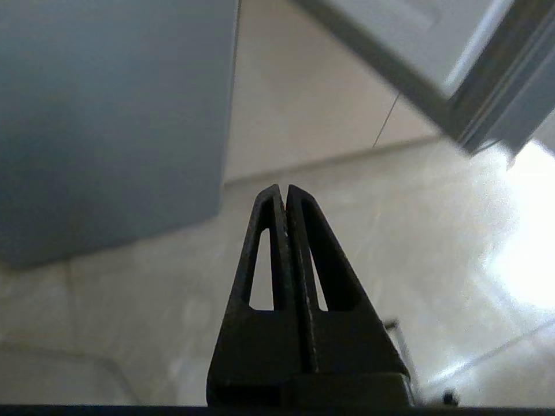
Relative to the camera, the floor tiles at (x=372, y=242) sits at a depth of 50 inches.
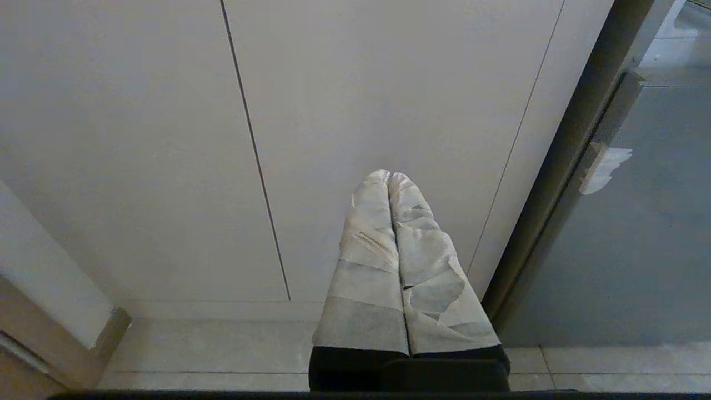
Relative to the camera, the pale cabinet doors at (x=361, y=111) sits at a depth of 22 inches.
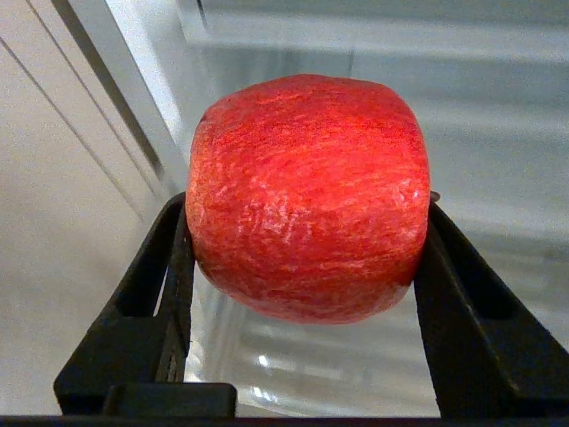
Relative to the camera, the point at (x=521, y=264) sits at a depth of 16 inches.
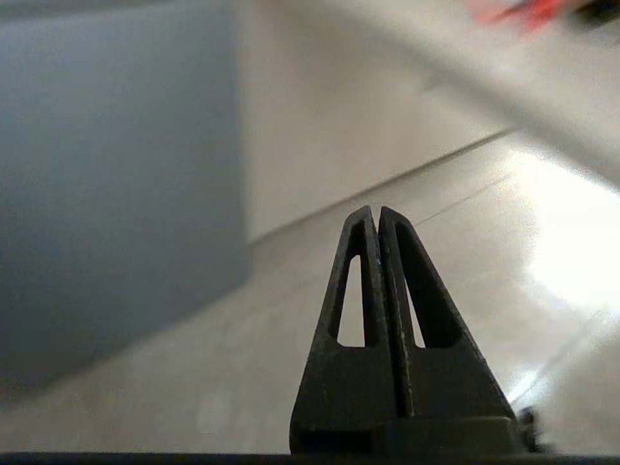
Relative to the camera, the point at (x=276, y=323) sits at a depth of 46 inches.
